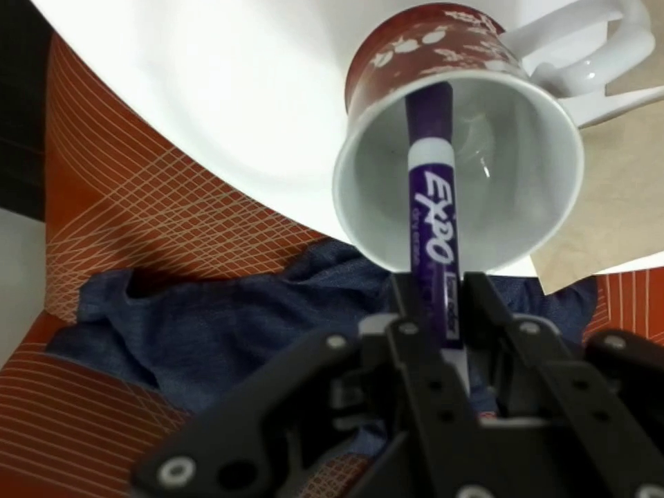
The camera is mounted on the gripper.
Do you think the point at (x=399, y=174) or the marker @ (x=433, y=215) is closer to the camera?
marker @ (x=433, y=215)
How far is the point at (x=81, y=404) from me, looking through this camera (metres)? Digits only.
0.736
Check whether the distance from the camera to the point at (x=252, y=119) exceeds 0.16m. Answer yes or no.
Yes
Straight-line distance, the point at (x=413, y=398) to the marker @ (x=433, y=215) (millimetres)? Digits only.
88
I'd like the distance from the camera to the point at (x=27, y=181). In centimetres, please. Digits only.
120.6
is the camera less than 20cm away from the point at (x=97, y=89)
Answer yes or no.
No
